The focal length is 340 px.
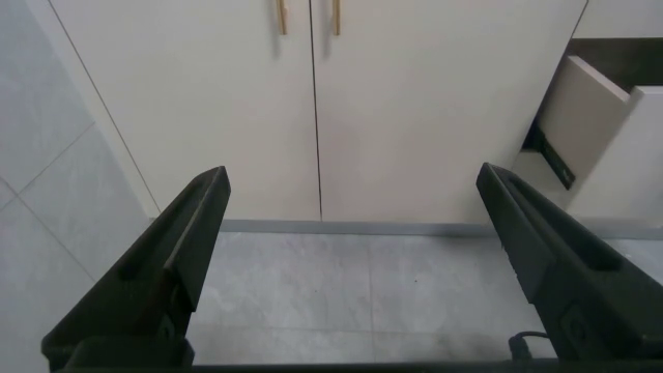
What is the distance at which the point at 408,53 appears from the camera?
0.561 metres

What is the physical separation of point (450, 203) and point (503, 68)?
0.335m

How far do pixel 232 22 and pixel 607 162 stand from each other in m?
0.618

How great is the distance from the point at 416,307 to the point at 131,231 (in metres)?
0.701

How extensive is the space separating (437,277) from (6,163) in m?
0.881

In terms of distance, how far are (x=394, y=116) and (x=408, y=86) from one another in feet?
0.212

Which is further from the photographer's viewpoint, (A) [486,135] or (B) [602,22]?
(A) [486,135]

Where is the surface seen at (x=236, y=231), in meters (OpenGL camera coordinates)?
(-0.273, -0.118, -0.983)

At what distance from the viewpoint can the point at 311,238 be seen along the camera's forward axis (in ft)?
3.176

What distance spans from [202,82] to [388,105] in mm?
341

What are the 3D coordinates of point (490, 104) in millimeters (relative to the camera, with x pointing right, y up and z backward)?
(294, 160, -622)

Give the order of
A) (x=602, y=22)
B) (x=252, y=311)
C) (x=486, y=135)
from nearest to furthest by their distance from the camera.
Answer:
(x=602, y=22), (x=486, y=135), (x=252, y=311)

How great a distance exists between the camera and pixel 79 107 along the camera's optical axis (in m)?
0.625

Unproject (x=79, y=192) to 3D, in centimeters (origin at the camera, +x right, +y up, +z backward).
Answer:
(-47.7, -0.2, -63.4)

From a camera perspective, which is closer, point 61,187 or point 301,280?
point 61,187

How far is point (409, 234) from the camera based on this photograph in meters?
0.966

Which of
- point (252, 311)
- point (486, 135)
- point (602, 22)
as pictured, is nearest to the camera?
point (602, 22)

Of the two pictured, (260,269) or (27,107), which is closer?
(27,107)

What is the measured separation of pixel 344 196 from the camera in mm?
804

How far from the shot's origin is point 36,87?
0.539 m

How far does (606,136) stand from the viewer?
0.495 meters

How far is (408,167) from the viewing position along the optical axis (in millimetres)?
735

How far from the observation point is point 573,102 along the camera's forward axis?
1.840 ft
